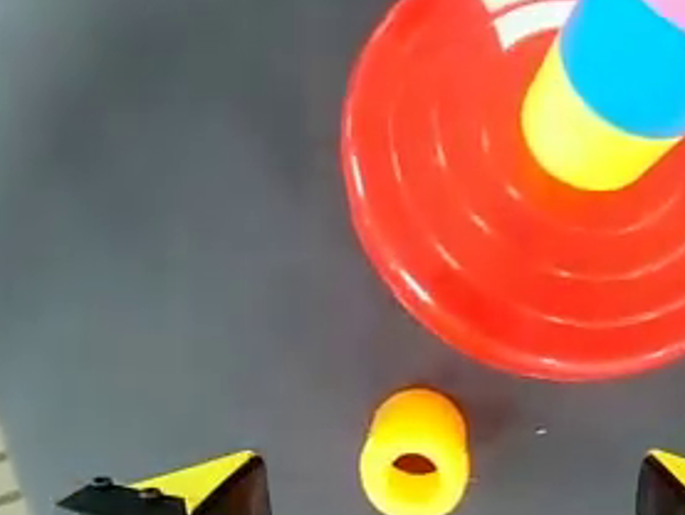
Prompt: what's the real distance pixel (x=335, y=283) to pixel (x=80, y=142)
Roughly is fine.
Response: approximately 14 cm

Prompt: Which one is closer up, pixel (x=80, y=142) or pixel (x=335, y=283)?
Response: pixel (x=335, y=283)

Prompt: Estimate how far from the lens pixel (x=124, y=278) is. Roughly is fine.
Response: approximately 20 cm

Prompt: I want to know how far pixel (x=374, y=347) is from the camera. Roughly is fine.
Response: approximately 18 cm

Prompt: distance from pixel (x=337, y=372) to pixel (x=364, y=273)? Roughly is fine.
Response: approximately 4 cm

Prompt: From where this photo was taken, how far away is pixel (x=364, y=273)? Roughly is fine.
Response: approximately 18 cm

